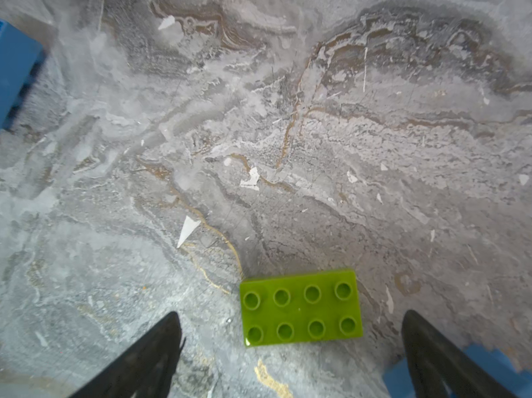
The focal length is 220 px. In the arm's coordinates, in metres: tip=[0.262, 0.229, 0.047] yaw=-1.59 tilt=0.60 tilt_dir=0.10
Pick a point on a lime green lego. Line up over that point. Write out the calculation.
Lime green lego: pixel (305, 307)
Where the gripper would land: (298, 304)
Error right in the image: about 0.003 m
Error up in the image: about -0.002 m
Image right, in the arm's axes = (cos(yaw), sin(yaw)) = (cos(-1.59), sin(-1.59)) = (-0.019, -1.000)
Image up, in the arm's axes = (-sin(yaw), cos(yaw)) = (1.000, -0.019)
Move = error right * image right + error up * image up = 0.003 * (-0.019, -1.000) + (-0.002) * (1.000, -0.019) = (-0.002, -0.003) m
Target = tip + move = (0.262, 0.229) + (-0.002, -0.003) = (0.260, 0.226) m
Length of the move = sqrt((-0.002)^2 + (-0.003)^2) = 0.004 m
Lined up before the move (within 0.02 m)? 0.004 < 0.02, so yes
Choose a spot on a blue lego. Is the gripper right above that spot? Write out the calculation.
Blue lego: pixel (523, 384)
Where the gripper would land: (298, 304)
Error right in the image: about 0.094 m
Error up in the image: about -0.021 m
Image right, in the arm's axes = (cos(yaw), sin(yaw)) = (cos(-1.59), sin(-1.59)) = (-0.019, -1.000)
Image up, in the arm's axes = (-sin(yaw), cos(yaw)) = (1.000, -0.019)
Move = error right * image right + error up * image up = 0.094 * (-0.019, -1.000) + (-0.021) * (1.000, -0.019) = (-0.023, -0.094) m
Target = tip + move = (0.262, 0.229) + (-0.023, -0.094) = (0.239, 0.135) m
Length of the move = sqrt((-0.023)^2 + (-0.094)^2) = 0.097 m
Lined up (within 0.02 m)? 0.097 >= 0.02, so no
